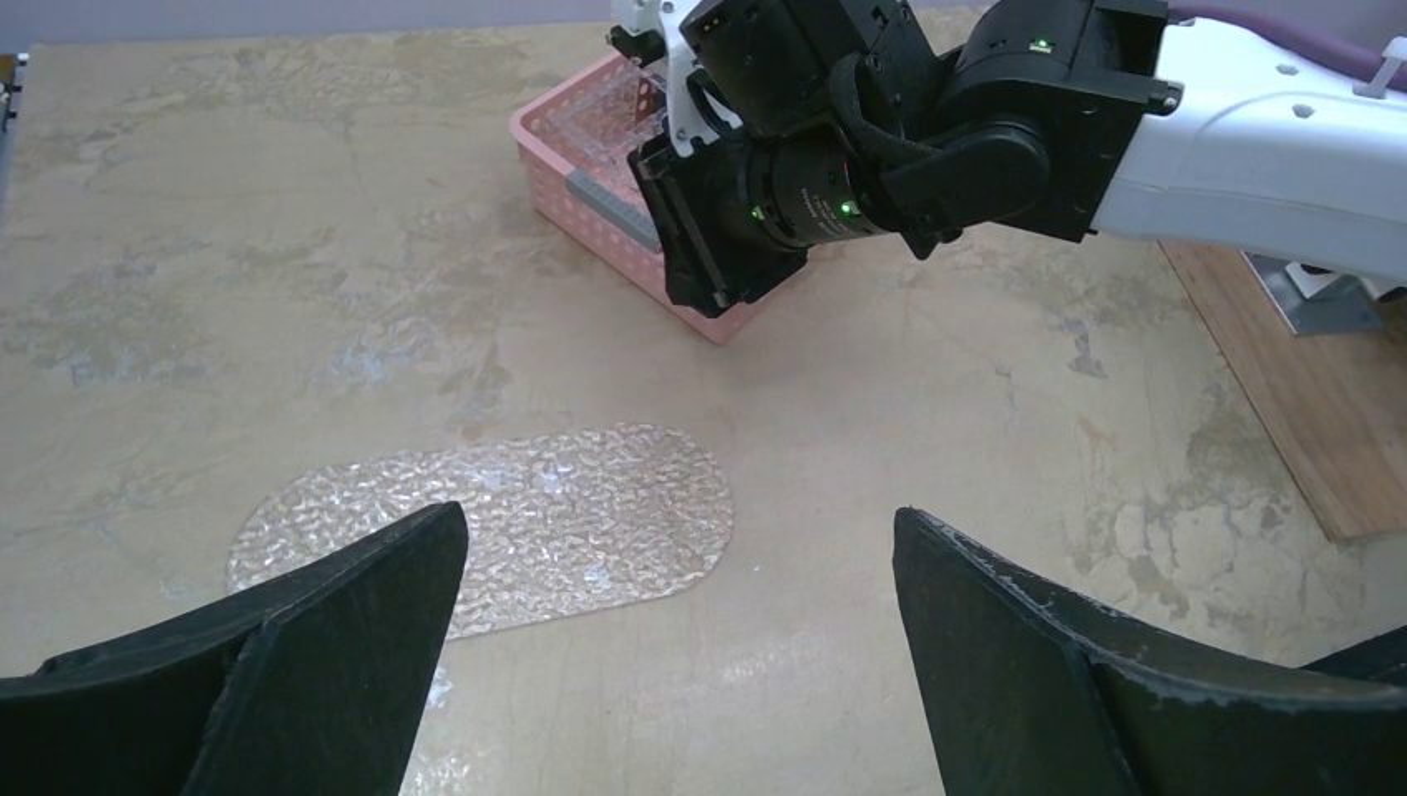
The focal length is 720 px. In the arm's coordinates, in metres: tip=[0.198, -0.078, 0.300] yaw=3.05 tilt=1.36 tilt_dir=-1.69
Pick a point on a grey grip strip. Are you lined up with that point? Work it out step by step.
Grey grip strip: pixel (628, 224)
Spot straight below the gripper: (621, 701)
Error right in the picture ≈ -0.018 m
Error up in the picture ≈ 0.279 m
Picture right, in the arm's axes = (cos(yaw), sin(yaw)) = (cos(3.05), sin(3.05)) = (-0.996, 0.091)
Picture up, in the arm's axes = (-sin(yaw), cos(yaw)) = (-0.091, -0.996)
Move = error right × picture right + error up × picture up = -0.018 × (-0.996, 0.091) + 0.279 × (-0.091, -0.996) = (-0.007, -0.280) m
New position = tip + move = (0.198, -0.078) + (-0.007, -0.280) = (0.191, -0.358) m
Length of the move = √((-0.007)² + (-0.280)²) = 0.280 m
Lined up (within 0.02 m)? 0.280 ≥ 0.02, so no
